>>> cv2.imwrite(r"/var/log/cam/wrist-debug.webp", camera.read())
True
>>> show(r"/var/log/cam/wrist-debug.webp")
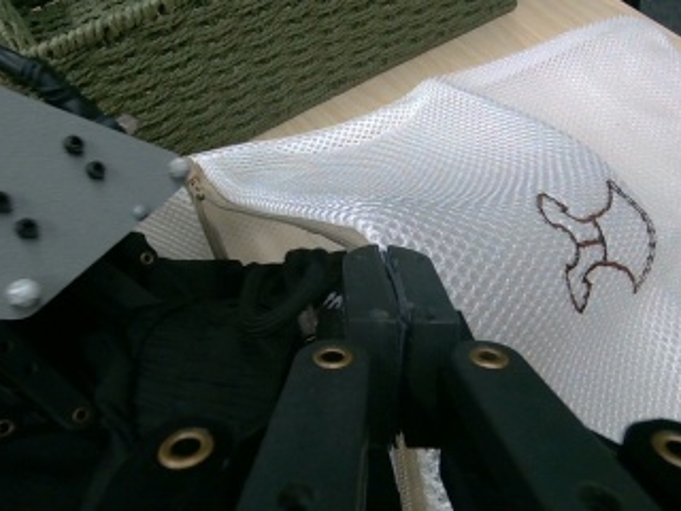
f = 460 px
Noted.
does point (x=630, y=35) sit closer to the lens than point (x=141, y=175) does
no
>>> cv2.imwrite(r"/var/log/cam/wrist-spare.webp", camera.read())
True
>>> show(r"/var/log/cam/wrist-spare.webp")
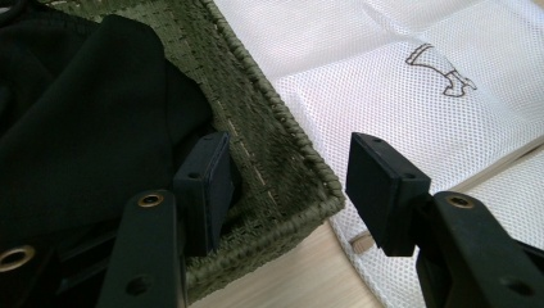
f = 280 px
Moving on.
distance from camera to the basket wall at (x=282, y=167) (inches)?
It's 7.1 inches away.
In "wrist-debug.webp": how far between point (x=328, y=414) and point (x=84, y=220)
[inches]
Roughly 2.9 inches in a straight line.
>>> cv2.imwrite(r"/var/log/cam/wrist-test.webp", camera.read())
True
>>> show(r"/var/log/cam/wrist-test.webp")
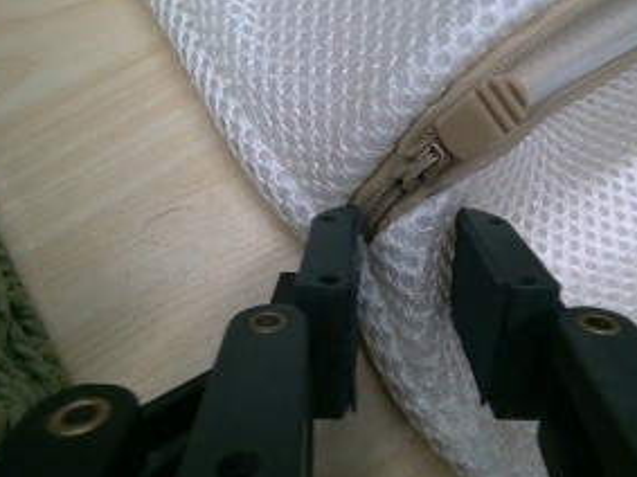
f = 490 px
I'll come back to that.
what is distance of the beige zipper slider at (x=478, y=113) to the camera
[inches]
3.7 inches or so.
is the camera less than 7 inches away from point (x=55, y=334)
yes
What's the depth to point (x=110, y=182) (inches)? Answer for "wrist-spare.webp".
6.9 inches, roughly.
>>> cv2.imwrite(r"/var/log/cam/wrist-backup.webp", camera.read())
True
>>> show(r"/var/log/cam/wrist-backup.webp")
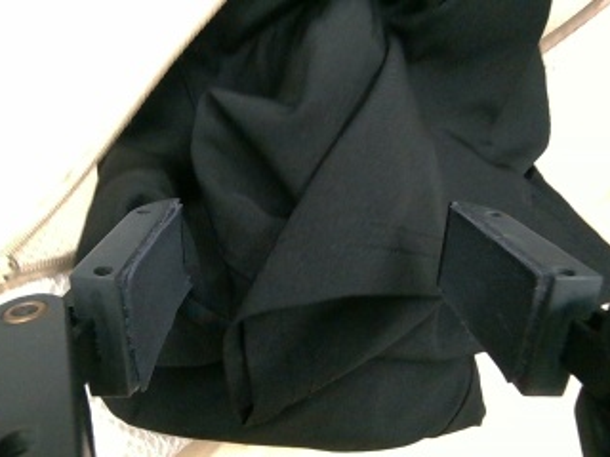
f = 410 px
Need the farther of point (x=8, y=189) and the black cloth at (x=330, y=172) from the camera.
I think point (x=8, y=189).
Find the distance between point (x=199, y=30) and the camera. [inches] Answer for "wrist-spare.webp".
9.1 inches.
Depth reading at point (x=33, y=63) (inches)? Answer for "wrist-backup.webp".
About 7.2 inches from the camera.
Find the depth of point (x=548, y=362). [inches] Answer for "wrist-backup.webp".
Somewhere near 2.8 inches.
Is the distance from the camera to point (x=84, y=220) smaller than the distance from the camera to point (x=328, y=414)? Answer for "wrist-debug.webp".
no
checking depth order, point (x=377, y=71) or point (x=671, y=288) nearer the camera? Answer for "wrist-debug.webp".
Point (x=671, y=288) is the nearer one.
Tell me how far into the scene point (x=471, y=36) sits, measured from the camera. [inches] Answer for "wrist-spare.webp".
The camera is 13.5 inches from point (x=471, y=36).
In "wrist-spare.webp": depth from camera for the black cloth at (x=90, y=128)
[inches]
Roughly 7.0 inches.
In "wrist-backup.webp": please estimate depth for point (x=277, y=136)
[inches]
Roughly 5.3 inches from the viewpoint.
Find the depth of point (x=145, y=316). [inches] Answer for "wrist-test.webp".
The depth is 4.3 inches.
